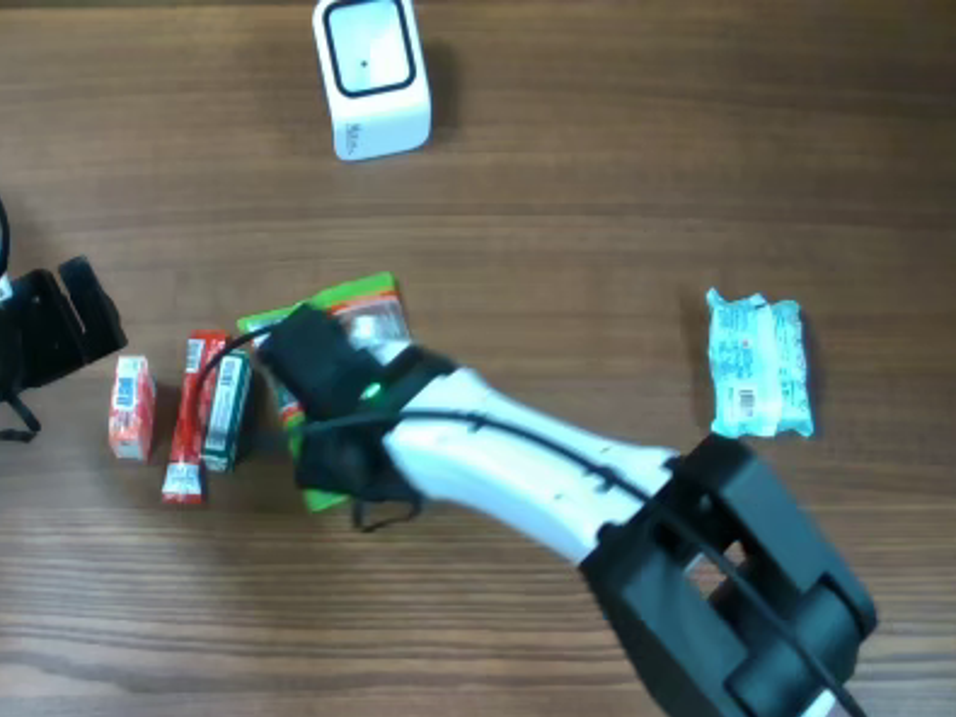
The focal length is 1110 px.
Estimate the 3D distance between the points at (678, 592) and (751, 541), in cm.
7.7
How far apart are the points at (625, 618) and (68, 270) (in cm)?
43.6
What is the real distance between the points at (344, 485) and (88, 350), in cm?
22.0
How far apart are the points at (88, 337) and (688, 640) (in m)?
0.43
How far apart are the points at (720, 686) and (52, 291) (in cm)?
46.2
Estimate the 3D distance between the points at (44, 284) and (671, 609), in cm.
44.0
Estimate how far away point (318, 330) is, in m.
0.71
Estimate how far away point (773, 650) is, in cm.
47.9
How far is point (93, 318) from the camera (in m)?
0.73
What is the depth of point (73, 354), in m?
0.71
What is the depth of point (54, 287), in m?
0.71
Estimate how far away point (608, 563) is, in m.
0.47
